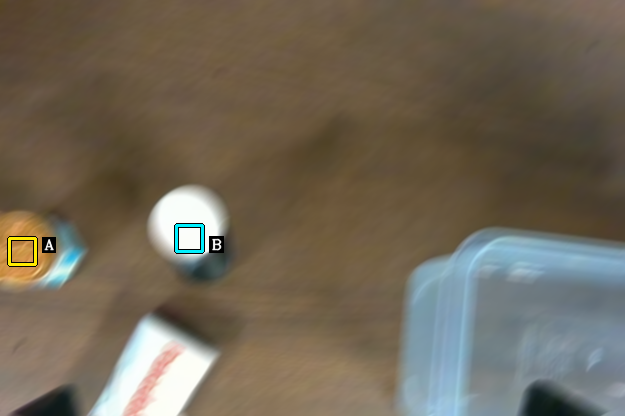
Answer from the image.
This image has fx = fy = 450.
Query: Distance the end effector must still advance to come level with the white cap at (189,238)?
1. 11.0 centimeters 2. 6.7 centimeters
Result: 1
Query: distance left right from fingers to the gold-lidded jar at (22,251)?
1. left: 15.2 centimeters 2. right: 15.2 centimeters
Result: 1
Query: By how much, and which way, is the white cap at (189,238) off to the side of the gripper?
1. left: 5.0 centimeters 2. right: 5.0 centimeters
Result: 1
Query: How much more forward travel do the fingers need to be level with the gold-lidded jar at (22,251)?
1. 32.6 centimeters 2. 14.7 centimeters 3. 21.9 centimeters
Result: 2
